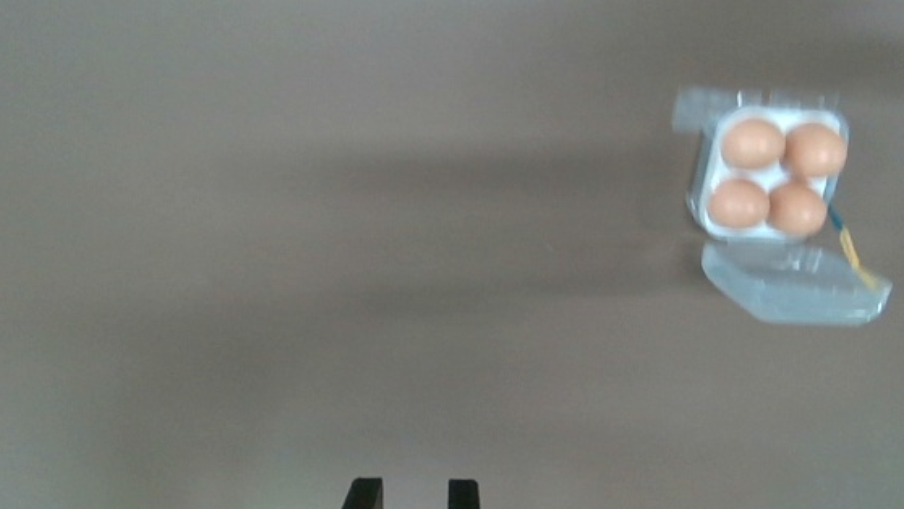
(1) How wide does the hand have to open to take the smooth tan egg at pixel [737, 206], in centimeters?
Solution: 4.4 cm
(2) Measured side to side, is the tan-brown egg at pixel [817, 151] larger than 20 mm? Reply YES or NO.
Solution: YES
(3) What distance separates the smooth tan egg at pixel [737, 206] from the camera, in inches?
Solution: 18.5 in
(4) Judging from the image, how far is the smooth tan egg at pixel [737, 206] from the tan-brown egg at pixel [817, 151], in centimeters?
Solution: 6.7 cm
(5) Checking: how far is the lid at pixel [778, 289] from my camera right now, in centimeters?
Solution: 40.4 cm
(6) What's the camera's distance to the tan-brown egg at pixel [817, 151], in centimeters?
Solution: 45.7 cm
